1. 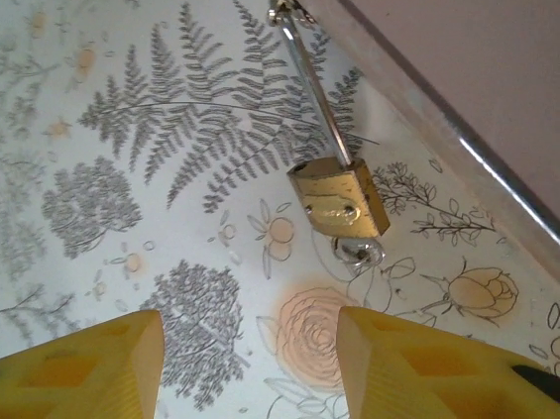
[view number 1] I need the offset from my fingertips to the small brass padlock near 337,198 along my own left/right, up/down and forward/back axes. 0.029 meters to the right, 0.014 meters up and 0.041 meters forward, relative to the hand.
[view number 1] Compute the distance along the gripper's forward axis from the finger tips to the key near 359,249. The key near 359,249: 0.047 meters.
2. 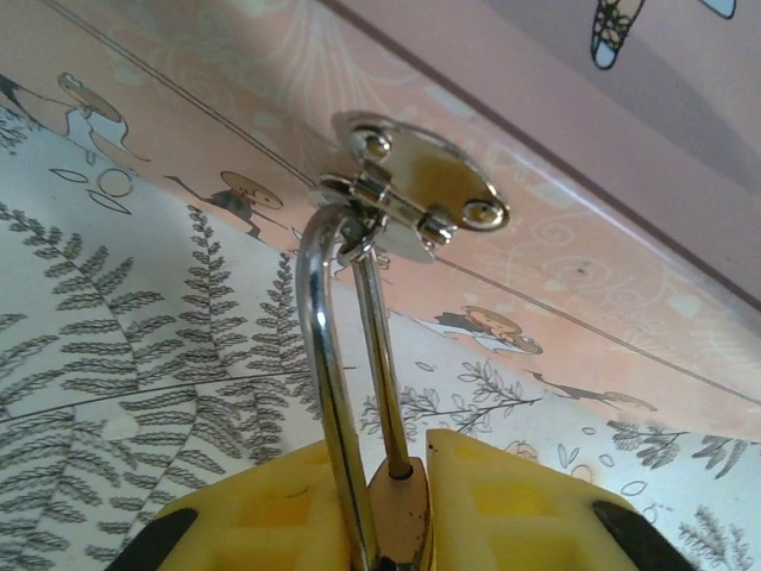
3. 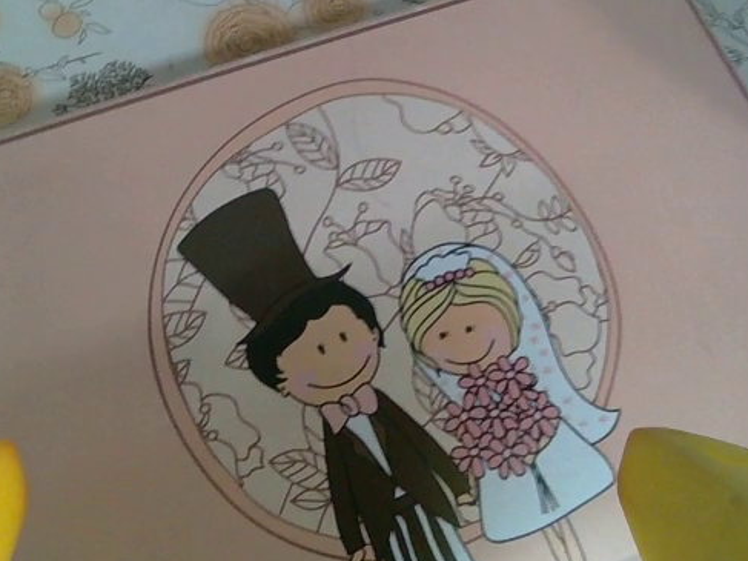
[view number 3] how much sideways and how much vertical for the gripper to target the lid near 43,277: 0.065 meters to the left and 0.003 meters up to line up with the lid near 43,277.
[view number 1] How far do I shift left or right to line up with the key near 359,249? 0.040 meters to the right, more or less.
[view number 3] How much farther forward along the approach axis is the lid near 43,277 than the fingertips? 0.055 meters forward.
